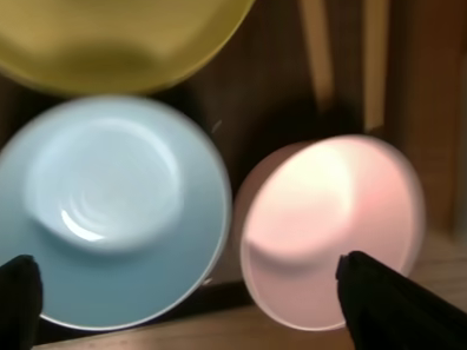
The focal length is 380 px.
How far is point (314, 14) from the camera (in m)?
0.251
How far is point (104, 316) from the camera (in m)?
0.206
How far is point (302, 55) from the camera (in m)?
0.253
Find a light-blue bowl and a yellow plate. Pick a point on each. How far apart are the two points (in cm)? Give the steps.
Light-blue bowl: at (106, 196), depth ≈ 22.6 cm
Yellow plate: at (98, 8), depth ≈ 21.5 cm
Difference across the image ≈ 10.7 cm
Depth difference = 22.6 - 21.5 = 1.1 cm
Total distance = √(difference across the image² + depth difference²) = √(10.7² + 1.1²) = 10.8 cm
